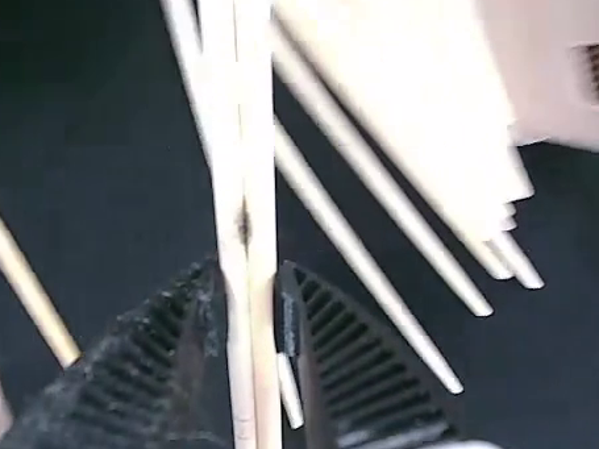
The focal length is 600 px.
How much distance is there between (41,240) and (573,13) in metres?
0.199

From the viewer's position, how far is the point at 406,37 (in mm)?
240

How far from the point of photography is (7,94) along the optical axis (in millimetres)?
206

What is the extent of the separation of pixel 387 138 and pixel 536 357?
141 mm

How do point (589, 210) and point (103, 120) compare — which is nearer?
point (103, 120)

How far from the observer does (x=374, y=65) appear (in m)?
0.240

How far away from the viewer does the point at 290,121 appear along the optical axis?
0.239 meters

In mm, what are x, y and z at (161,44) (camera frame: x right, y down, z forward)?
(-51, -66, 217)

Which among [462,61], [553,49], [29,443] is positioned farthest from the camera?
[462,61]

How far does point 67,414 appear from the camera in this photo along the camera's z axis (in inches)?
3.51

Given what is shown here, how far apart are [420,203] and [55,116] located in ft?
0.503

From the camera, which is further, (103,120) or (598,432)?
(598,432)

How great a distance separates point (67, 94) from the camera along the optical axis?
21.2 cm

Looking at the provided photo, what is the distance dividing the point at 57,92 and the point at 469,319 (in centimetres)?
20.5

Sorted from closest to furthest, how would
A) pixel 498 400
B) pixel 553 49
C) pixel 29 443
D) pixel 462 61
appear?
pixel 29 443, pixel 553 49, pixel 462 61, pixel 498 400

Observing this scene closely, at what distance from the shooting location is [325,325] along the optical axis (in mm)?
114

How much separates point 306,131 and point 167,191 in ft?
0.198

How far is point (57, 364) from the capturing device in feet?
0.769

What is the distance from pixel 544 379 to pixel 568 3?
196 mm

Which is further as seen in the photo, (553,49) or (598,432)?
(598,432)

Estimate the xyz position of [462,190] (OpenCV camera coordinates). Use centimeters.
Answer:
(7.3, -1.5, 26.8)

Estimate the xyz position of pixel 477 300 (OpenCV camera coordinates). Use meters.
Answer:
(0.084, 0.036, 0.286)

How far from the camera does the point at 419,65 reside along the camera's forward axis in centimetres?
24.5
